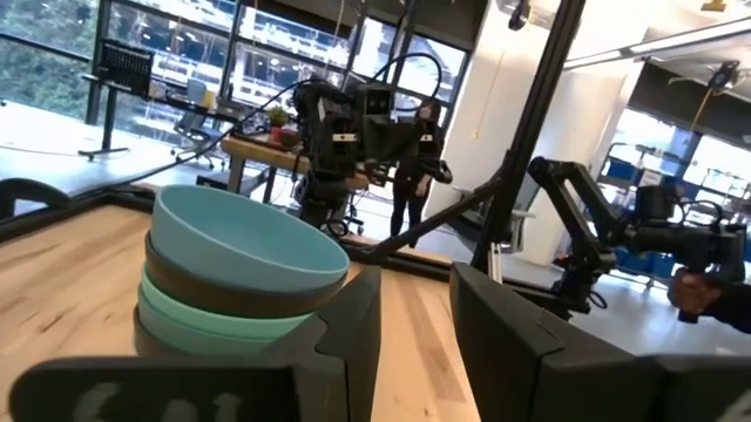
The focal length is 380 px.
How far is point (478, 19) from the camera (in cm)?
461.1
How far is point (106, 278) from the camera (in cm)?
45.8
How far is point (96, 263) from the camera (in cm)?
48.4
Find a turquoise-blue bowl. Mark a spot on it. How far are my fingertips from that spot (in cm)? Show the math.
Where the fingertips would meet: at (414, 281), depth ≈ 11.0 cm
Turquoise-blue bowl: at (230, 251), depth ≈ 22.0 cm
Ahead = object depth - fingertip depth = 22.0 - 11.0 = 11.0 cm
Right of the fingertips ≈ -9.7 cm
Down from the fingertips ≈ 0.2 cm
Distance = sqrt(ahead^2 + right^2 + down^2) = sqrt(11.0^2 + (-9.7)^2 + 0.2^2) = 14.7 cm
